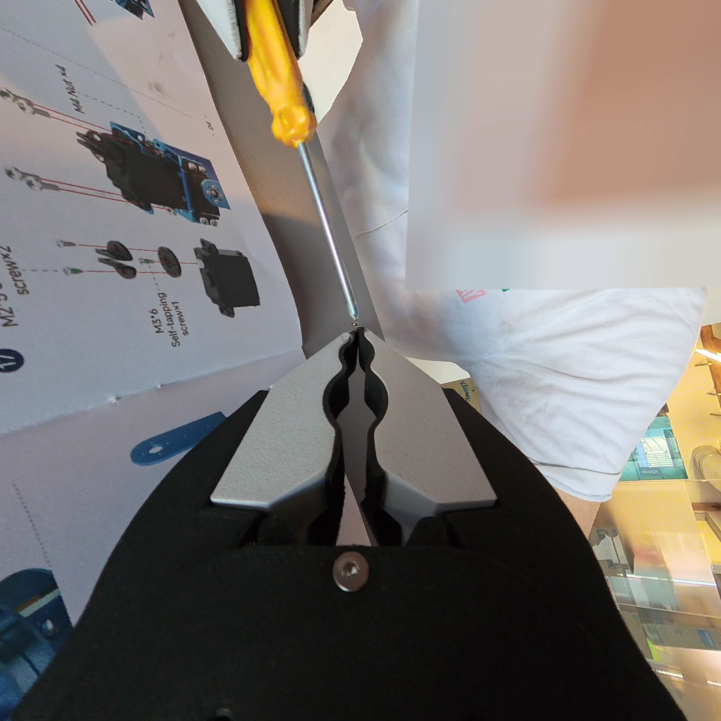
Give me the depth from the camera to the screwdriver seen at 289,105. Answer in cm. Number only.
11.1
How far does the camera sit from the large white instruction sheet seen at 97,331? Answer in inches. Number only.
3.1
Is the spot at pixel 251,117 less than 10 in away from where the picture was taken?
Yes
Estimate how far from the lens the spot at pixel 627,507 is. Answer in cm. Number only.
307.8
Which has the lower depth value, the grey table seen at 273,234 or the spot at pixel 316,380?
spot at pixel 316,380
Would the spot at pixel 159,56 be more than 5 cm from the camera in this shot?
Yes
